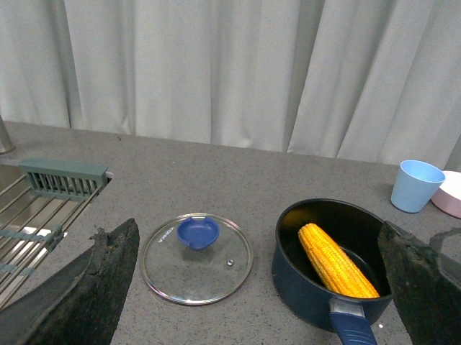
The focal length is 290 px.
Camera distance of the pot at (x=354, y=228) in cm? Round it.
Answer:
44
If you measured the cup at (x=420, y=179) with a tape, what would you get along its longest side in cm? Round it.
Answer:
10
